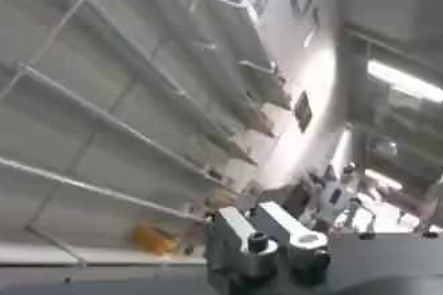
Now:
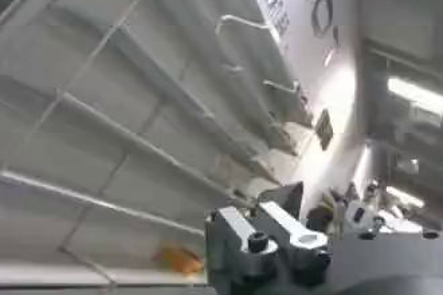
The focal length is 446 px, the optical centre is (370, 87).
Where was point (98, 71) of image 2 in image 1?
[66, 47]
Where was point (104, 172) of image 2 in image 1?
[71, 150]
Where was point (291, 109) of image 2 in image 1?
[269, 90]
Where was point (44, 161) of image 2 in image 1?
[9, 138]
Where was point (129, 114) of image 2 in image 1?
[99, 91]
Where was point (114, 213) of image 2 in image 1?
[84, 192]
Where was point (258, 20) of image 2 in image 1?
out of view
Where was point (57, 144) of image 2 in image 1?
[21, 120]
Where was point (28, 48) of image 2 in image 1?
out of view
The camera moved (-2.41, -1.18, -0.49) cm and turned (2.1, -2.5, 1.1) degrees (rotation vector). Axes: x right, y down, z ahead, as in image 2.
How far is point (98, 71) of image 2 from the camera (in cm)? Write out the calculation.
Same point in image 1: (66, 47)
Lens distortion: too large to triangulate
Estimated depth ≈ 206.3 cm
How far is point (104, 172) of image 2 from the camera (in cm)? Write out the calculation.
Same point in image 1: (71, 150)
Lens distortion: small
With the camera's turn undone = (71, 150) rotated by (-2.1, 2.5, -1.1) degrees = (98, 170)
Parallax in x = 98 − 104 = -6 px, too small to triangulate
Estimated depth ≈ 235.5 cm
